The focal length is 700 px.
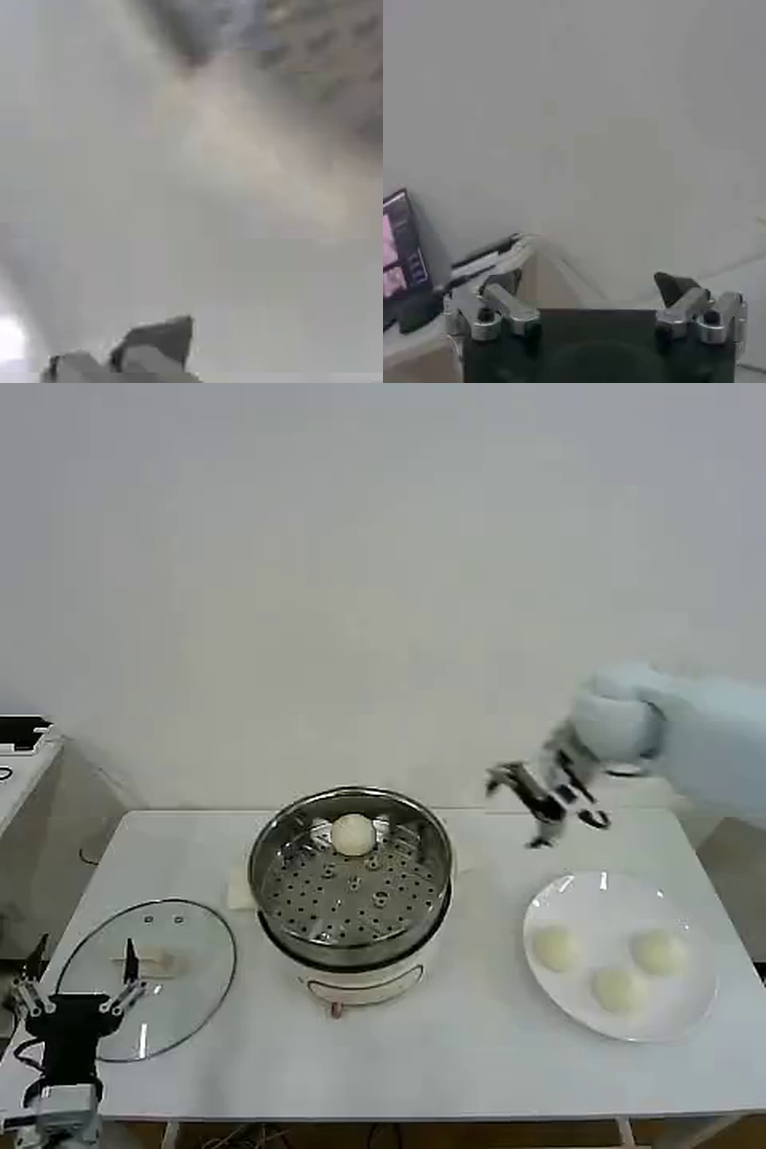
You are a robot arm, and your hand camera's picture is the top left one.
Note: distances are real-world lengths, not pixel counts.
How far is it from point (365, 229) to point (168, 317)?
15.7 centimetres

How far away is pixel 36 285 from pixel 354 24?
25.0 cm

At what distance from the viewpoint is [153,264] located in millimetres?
466

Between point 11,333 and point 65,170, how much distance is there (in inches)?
3.94

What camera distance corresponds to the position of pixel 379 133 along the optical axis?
26.8 centimetres

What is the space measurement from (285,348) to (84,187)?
0.183m

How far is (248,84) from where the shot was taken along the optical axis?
0.820 ft

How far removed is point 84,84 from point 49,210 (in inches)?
3.13

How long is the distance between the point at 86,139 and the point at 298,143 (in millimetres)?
212

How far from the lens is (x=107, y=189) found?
0.451m

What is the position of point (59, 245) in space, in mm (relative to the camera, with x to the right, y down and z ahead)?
(-79, 33, 448)

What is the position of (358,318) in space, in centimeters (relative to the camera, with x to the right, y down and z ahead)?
(12.6, 9.6, 51.2)

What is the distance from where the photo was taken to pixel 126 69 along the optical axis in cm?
44.4

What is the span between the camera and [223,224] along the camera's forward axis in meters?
0.475

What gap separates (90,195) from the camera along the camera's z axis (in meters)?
0.449

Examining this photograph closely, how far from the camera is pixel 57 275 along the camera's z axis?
1.474ft

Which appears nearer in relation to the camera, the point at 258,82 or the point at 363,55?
the point at 258,82

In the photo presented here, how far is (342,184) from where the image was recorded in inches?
10.55

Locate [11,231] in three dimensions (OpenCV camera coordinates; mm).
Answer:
(-105, 23, 438)
